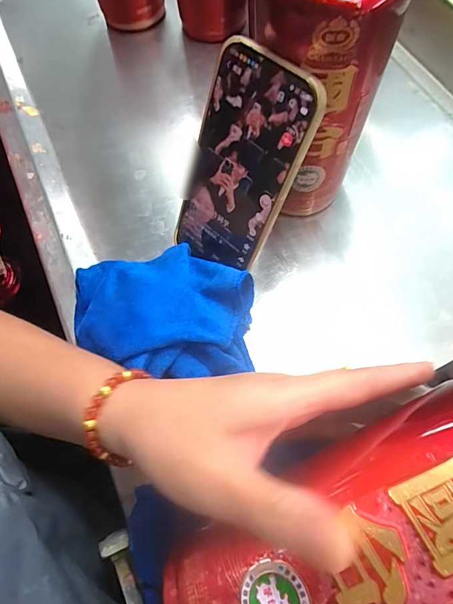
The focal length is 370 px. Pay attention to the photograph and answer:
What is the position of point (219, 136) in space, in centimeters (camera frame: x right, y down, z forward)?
(-0.5, -11.2, 26.3)

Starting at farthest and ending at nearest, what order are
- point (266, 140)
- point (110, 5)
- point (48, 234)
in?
point (110, 5)
point (48, 234)
point (266, 140)

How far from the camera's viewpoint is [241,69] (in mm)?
230

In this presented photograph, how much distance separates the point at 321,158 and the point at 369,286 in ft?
0.357

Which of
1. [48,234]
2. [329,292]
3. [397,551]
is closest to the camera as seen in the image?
[397,551]

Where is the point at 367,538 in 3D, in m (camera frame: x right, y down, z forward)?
(0.053, 0.088, 0.134)

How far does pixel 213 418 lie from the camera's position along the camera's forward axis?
0.162 metres

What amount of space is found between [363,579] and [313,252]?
0.803 ft

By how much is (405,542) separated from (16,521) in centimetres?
17.9

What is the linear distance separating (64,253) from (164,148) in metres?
0.142

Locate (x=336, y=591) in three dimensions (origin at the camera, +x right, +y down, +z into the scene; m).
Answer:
(0.041, 0.107, 0.132)

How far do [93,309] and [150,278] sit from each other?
0.050 metres

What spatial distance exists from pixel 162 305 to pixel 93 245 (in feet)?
0.411

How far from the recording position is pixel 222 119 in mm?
255

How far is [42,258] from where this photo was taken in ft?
1.109

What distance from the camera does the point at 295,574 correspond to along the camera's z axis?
13.9 cm

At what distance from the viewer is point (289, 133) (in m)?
0.226

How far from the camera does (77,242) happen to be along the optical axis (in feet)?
1.142

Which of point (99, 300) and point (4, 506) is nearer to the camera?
point (4, 506)

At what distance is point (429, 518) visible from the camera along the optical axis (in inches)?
5.10

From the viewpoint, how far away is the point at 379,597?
5.03 inches

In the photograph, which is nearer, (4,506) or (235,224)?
(4,506)
